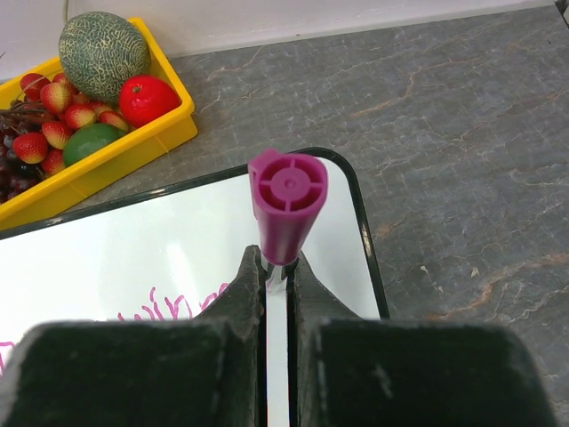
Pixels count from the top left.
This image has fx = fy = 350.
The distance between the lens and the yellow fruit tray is 44.7 cm.
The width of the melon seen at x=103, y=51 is 11.5 cm.
